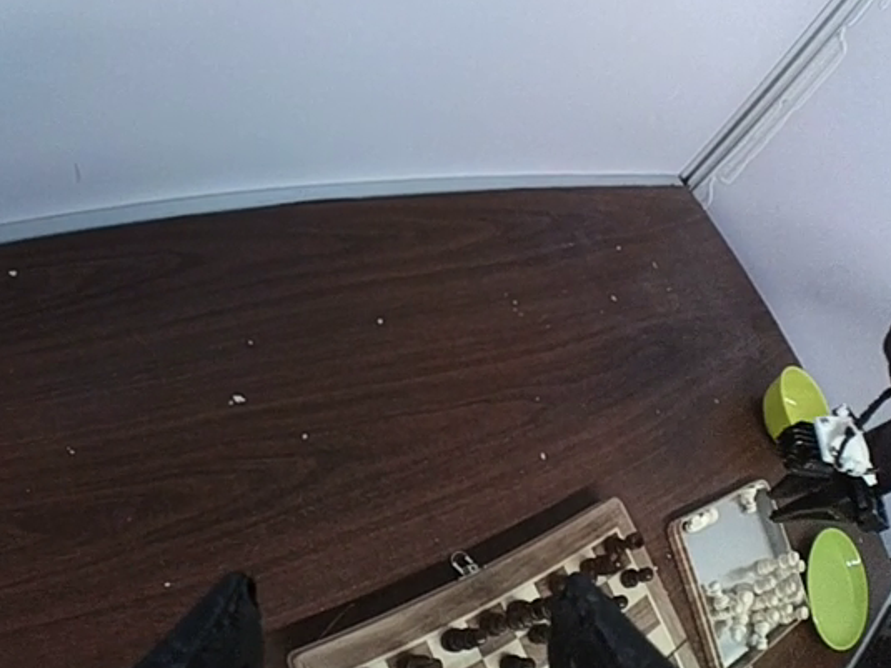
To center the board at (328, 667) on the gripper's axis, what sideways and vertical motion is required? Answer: The gripper should go 0.046m left and 0.229m down.
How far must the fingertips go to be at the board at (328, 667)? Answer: I estimate 0.260m.
